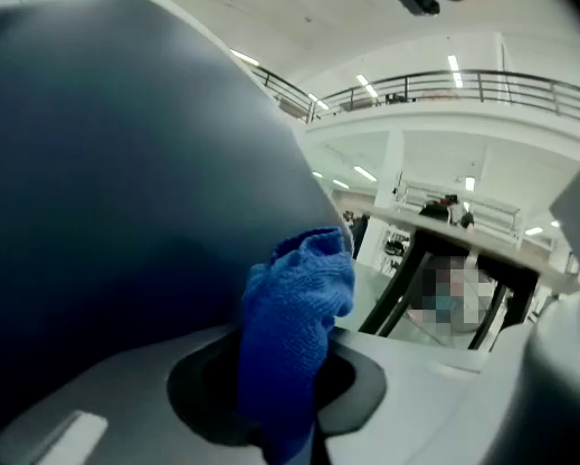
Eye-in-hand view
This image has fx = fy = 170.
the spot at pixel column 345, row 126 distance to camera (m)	3.02
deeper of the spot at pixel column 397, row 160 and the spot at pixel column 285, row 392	spot at pixel column 397, row 160
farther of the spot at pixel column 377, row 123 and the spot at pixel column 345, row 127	spot at pixel column 345, row 127
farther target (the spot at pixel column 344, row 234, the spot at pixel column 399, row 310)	spot at pixel column 399, row 310
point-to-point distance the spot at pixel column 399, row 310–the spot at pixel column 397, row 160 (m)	2.46
